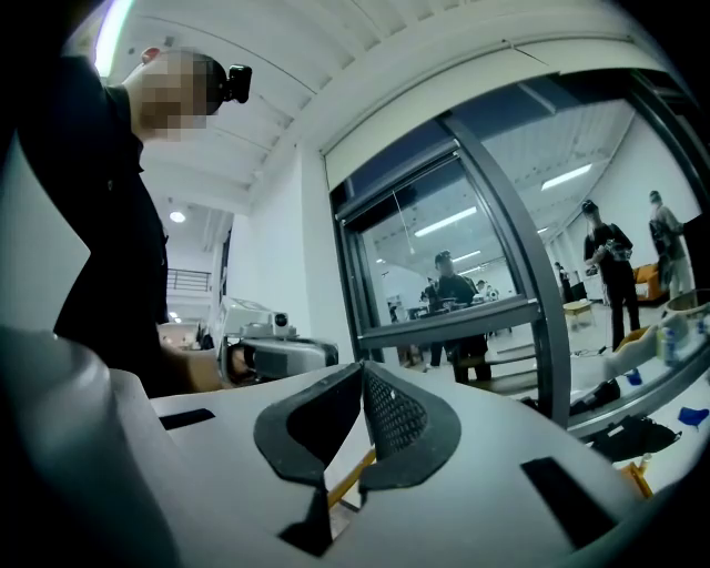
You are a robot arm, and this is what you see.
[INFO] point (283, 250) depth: 0.979 meters.
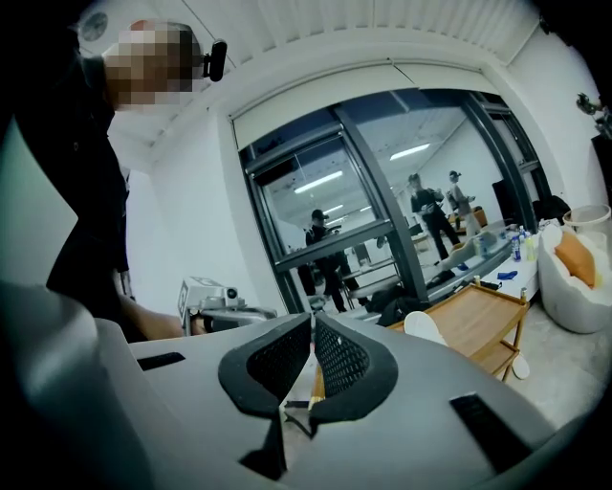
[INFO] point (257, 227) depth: 1.006 meters.
